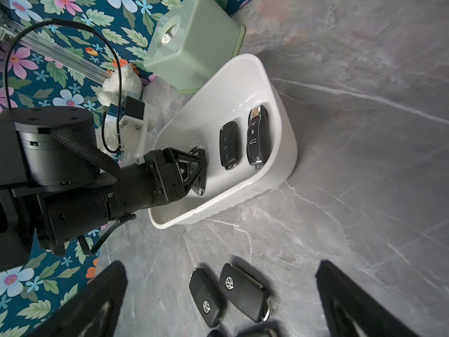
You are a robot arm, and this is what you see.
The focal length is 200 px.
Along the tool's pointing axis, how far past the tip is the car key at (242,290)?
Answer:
0.073 m more.
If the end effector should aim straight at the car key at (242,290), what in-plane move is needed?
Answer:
It needs 0.030 m right and 0.130 m down.
